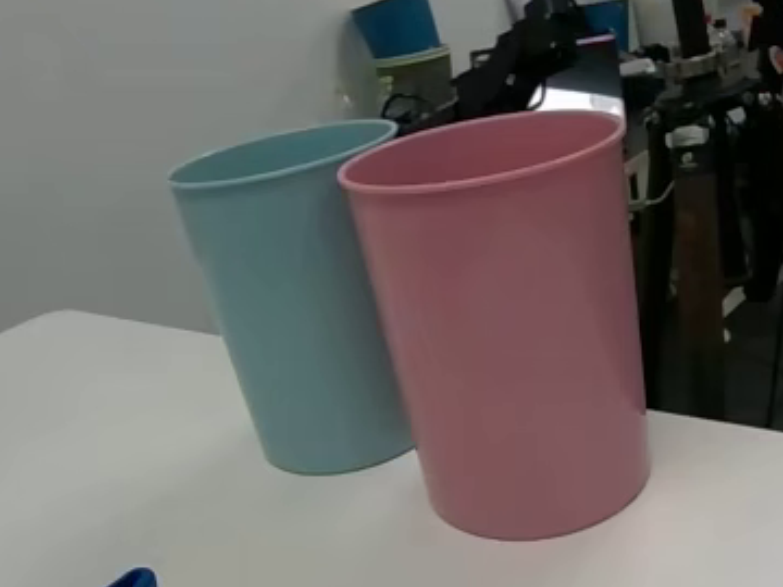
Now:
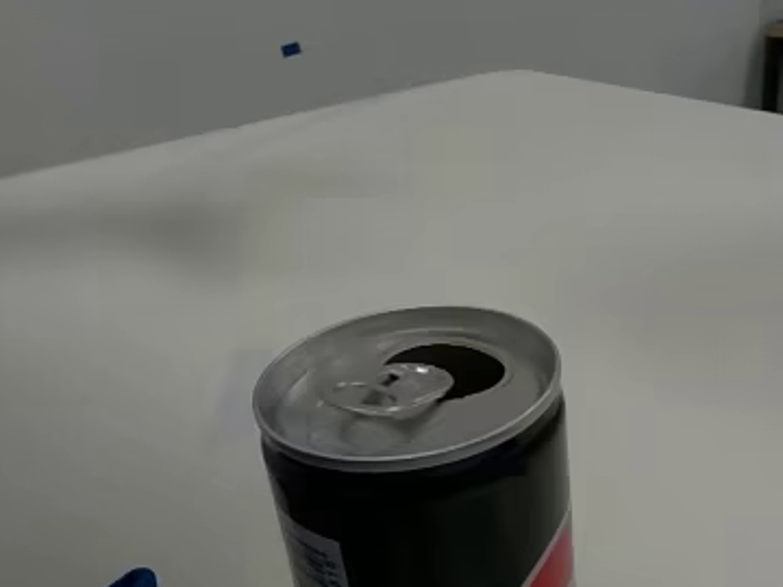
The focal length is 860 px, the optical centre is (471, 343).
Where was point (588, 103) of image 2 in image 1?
[103, 348]
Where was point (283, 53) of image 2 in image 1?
out of view
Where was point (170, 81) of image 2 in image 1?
out of view
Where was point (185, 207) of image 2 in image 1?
out of view
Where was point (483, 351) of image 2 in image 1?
out of view
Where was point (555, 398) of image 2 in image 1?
out of view
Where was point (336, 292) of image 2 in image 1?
out of view
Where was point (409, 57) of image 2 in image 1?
out of view
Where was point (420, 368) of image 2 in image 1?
out of view
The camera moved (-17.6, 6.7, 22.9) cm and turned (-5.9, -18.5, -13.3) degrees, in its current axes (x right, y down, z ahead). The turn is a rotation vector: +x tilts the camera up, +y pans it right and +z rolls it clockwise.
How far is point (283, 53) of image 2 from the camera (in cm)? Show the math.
Match in image 1: out of view, so can't triangulate
Depth ≈ 132.8 cm
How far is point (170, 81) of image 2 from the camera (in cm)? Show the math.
Match in image 1: out of view, so can't triangulate
Depth ≈ 125.7 cm
